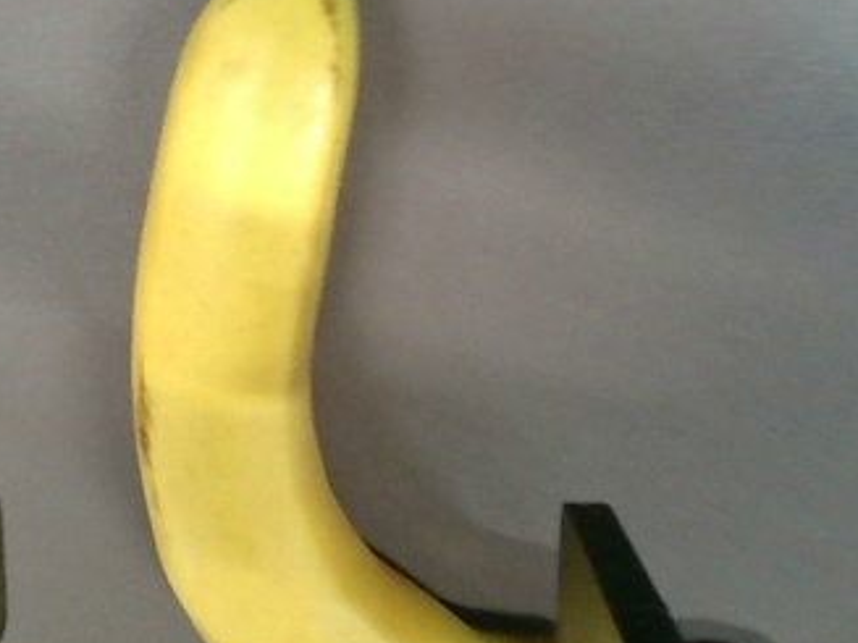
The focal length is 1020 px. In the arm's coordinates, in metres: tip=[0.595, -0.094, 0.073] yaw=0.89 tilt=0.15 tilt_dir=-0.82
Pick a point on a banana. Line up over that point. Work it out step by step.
Banana: at (261, 355)
Spot straight below the gripper: (298, 434)
Gap right in the image ≈ -0.007 m
Gap up in the image ≈ 0.019 m
Image right, in the arm's axes = (cos(yaw), sin(yaw)) = (cos(0.89), sin(0.89)) = (0.629, 0.777)
Image up, in the arm's axes = (-sin(yaw), cos(yaw)) = (-0.777, 0.629)
Move = gap right × image right + gap up × image up = -0.007 × (0.629, 0.777) + 0.019 × (-0.777, 0.629) = (-0.019, 0.007) m
Goal = tip + move = (0.595, -0.094) + (-0.019, 0.007) = (0.576, -0.087) m
Length of the move = √((-0.019)² + 0.007²) = 0.02025 m
Lined up before moving (within 0.02 m)? 0.02025 ≥ 0.02, so no
